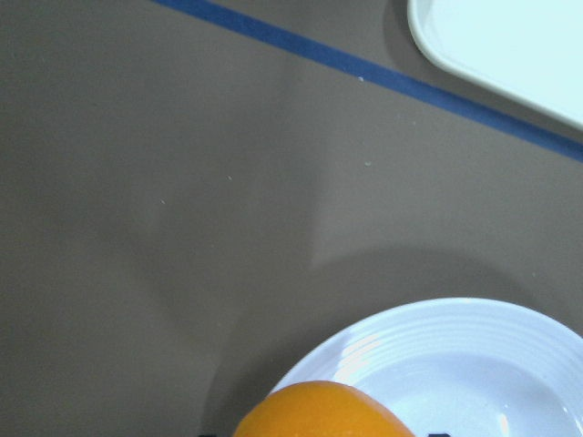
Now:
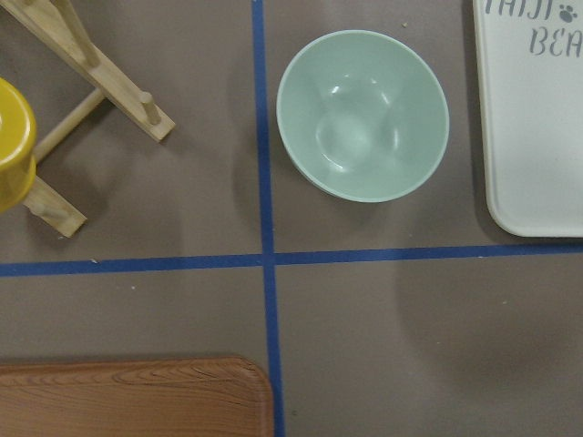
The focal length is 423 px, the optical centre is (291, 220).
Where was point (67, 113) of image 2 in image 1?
out of view
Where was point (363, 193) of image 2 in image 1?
out of view
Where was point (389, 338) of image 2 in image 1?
[151, 136]
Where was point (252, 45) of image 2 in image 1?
out of view
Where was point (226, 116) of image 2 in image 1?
out of view
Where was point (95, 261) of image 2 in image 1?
out of view
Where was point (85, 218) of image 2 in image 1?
out of view
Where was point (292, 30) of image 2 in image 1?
out of view
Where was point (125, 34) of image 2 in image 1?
out of view
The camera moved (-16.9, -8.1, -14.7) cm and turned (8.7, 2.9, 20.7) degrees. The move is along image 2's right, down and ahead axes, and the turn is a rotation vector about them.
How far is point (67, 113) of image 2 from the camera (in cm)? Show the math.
Same point in image 1: out of view, so can't triangulate
Depth ~ 33.8 cm
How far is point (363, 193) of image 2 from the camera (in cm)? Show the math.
Same point in image 1: out of view, so can't triangulate
Depth ~ 32.6 cm
